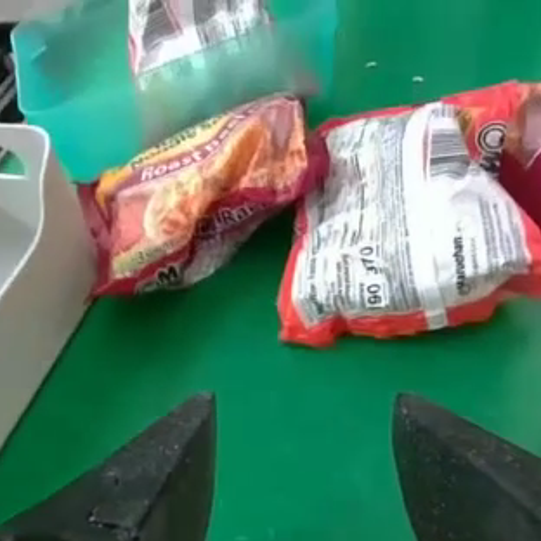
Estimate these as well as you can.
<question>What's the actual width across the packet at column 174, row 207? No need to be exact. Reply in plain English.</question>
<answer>It's about 7 cm across.</answer>
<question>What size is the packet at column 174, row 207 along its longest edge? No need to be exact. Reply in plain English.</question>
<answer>It comes to about 12 cm.</answer>
